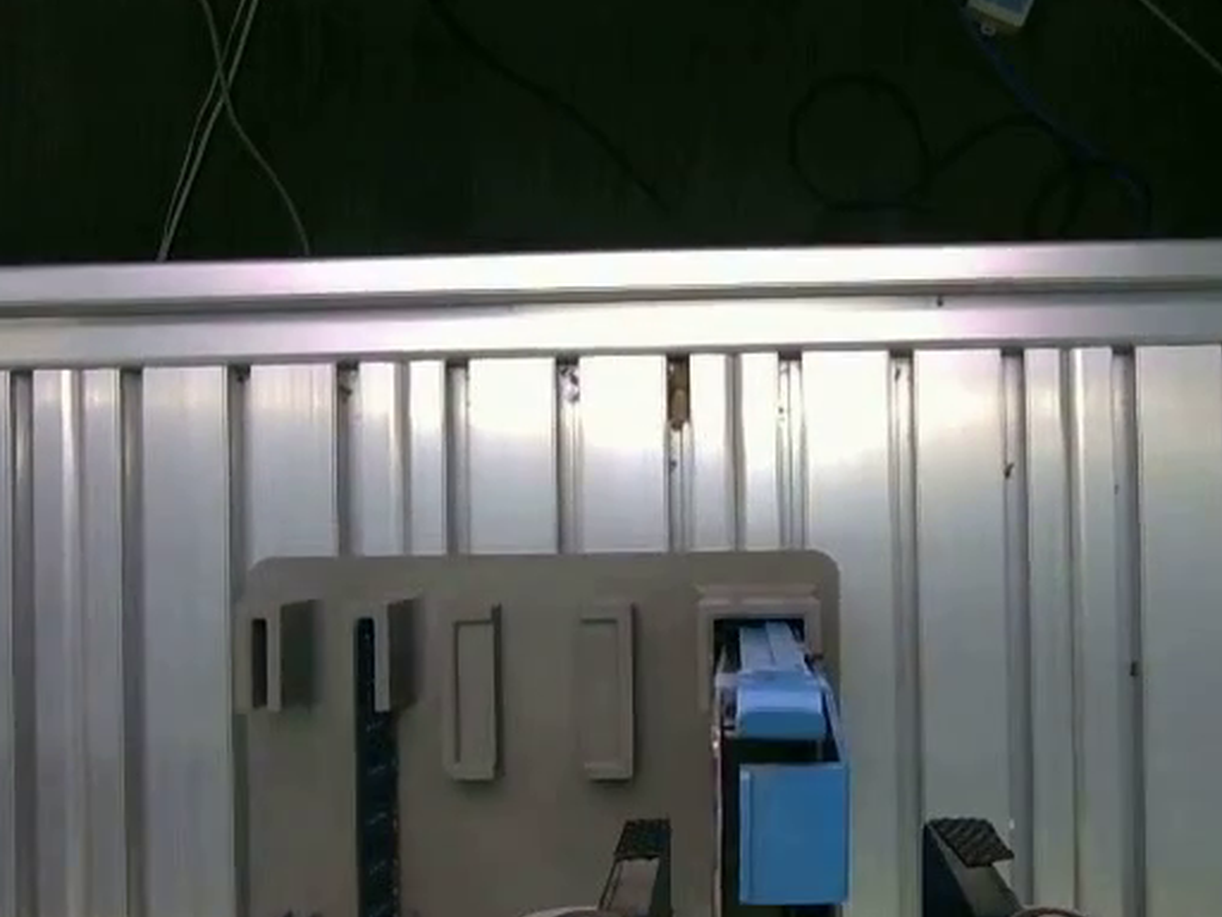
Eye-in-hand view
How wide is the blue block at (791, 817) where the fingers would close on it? about 0.8 inches
